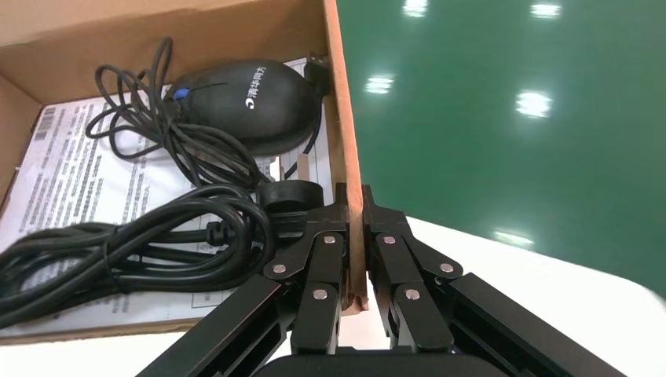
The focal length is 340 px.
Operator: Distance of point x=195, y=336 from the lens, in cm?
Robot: Point x=195, y=336 appears at a camera distance of 8 cm.
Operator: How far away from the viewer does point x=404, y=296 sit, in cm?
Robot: In camera coordinates, point x=404, y=296 has a depth of 9 cm.
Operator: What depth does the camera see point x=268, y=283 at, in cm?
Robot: From where the picture was taken, point x=268, y=283 is about 9 cm away.
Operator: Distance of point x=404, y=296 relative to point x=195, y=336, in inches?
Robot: In the real scene, point x=195, y=336 and point x=404, y=296 are separated by 2 in, point to point.
